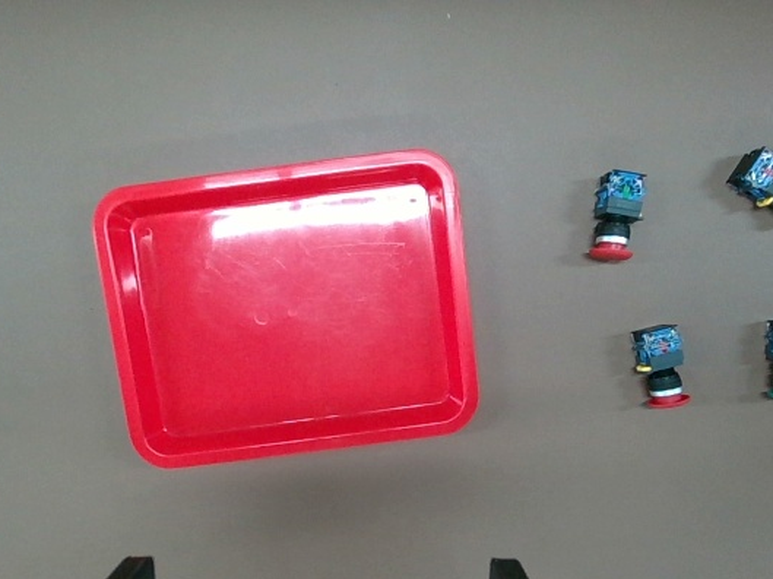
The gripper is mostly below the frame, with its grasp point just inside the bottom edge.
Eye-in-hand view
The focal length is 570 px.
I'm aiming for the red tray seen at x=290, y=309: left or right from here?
To grasp the red tray, the jaws have to slide left.
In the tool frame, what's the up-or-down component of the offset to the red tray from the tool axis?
In tool coordinates, the vertical delta from the gripper's pointing axis to the red tray is 7.5 cm up.
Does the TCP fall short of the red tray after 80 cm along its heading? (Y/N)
N
